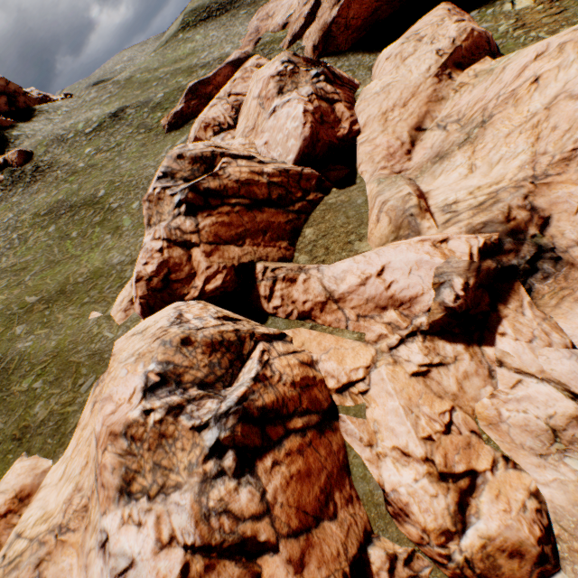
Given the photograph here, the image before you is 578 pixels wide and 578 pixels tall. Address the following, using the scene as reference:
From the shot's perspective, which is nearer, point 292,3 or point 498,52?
point 498,52

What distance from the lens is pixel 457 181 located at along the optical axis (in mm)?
18031

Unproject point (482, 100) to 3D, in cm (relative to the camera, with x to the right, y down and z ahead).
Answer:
(1276, -1240, 1903)

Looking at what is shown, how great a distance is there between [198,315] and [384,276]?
1056 centimetres

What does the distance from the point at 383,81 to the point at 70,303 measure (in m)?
34.1

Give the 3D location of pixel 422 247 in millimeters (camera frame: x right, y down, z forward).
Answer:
(7163, -2209, 15539)

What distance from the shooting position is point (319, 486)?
1158cm

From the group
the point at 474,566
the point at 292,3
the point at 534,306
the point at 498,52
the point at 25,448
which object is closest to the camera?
the point at 474,566

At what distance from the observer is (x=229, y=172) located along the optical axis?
70.9ft

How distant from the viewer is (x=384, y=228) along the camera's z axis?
18344mm

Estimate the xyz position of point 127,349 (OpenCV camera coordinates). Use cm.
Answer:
(-811, 307, 1455)

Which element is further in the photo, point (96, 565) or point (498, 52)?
point (498, 52)

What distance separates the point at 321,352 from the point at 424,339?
537 cm

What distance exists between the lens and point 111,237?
30.2m

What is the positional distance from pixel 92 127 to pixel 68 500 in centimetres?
5361

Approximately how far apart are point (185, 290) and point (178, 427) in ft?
33.3

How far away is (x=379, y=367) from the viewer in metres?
14.7

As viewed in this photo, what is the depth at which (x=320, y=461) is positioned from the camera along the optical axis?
12273 millimetres

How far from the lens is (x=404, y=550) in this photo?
1107 centimetres

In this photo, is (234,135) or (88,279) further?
(234,135)

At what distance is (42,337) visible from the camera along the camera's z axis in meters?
23.8

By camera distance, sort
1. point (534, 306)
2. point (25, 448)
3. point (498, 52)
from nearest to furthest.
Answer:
point (534, 306) < point (25, 448) < point (498, 52)

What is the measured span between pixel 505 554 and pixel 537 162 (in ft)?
57.6
